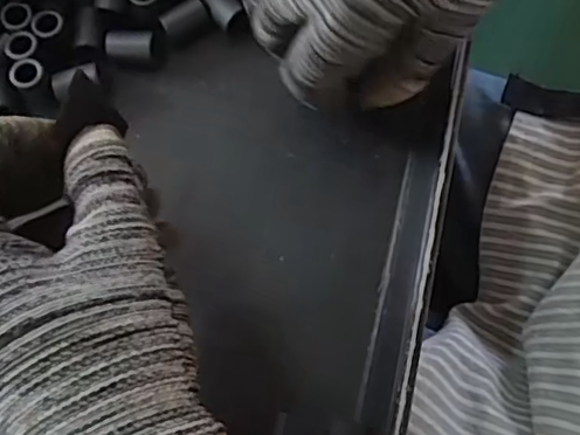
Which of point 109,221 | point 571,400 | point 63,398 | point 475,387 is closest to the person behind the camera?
point 63,398

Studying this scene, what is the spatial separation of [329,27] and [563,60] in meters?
0.77

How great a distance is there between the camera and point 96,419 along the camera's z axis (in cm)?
16.0

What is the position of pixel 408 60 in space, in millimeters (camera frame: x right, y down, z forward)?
(43, -57, 243)

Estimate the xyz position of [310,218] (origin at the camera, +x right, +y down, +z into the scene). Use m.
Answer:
(0.008, 0.000, 0.274)

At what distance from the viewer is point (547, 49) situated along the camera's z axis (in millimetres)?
874

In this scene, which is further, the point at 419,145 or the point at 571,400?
the point at 571,400

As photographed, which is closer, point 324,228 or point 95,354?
point 95,354

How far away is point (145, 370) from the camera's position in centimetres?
16.7

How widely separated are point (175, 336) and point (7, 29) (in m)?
0.18

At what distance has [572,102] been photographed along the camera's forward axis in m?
0.45

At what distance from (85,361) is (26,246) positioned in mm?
40

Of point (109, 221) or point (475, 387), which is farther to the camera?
point (475, 387)

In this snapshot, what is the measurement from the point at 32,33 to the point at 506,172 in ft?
0.98

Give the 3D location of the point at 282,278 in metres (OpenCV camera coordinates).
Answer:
(-0.003, 0.024, 0.269)

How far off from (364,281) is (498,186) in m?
0.21

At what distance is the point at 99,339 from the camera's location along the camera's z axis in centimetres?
16.5

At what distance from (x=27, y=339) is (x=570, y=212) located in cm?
35.4

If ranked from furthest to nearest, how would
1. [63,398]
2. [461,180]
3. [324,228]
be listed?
[461,180], [324,228], [63,398]

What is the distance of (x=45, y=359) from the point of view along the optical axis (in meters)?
0.16

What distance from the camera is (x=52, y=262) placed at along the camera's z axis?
177 mm

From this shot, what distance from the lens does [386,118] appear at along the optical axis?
28.2cm

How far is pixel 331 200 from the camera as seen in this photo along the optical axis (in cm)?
27.6
